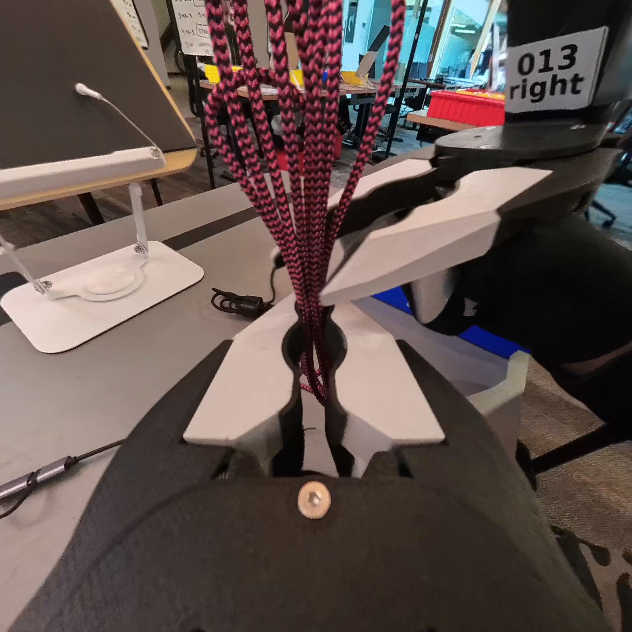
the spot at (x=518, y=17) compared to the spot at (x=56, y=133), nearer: The spot at (x=518, y=17).
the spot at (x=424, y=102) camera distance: 443 centimetres.
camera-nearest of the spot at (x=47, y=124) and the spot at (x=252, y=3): The spot at (x=47, y=124).
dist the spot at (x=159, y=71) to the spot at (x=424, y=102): 439 centimetres.
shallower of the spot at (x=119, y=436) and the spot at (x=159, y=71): The spot at (x=119, y=436).
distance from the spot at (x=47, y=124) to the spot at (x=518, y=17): 40 centimetres.
